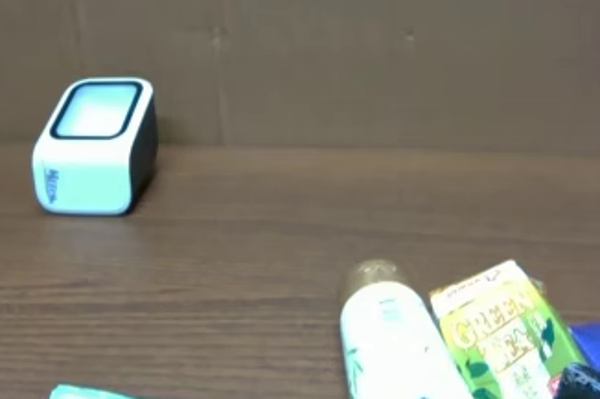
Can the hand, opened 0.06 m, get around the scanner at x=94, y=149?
No
